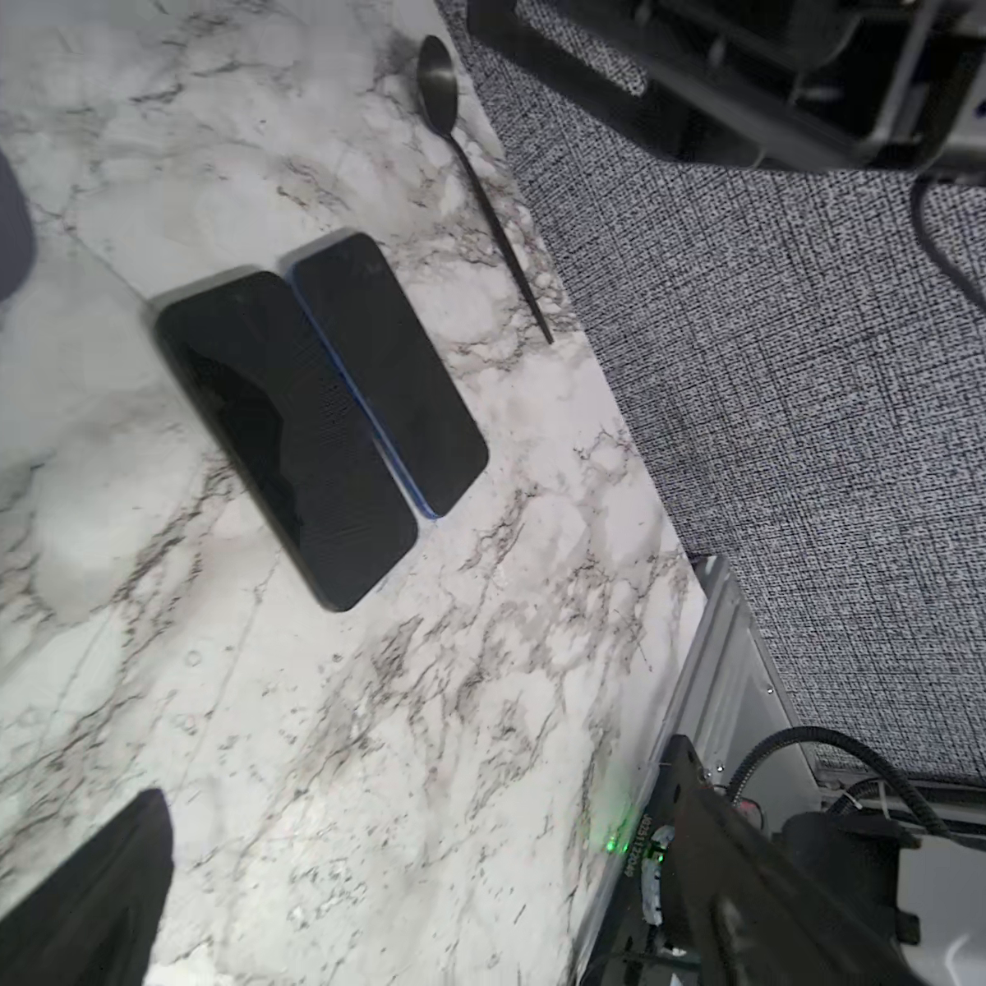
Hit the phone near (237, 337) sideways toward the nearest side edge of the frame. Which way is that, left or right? left
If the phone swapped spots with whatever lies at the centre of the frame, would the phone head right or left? right
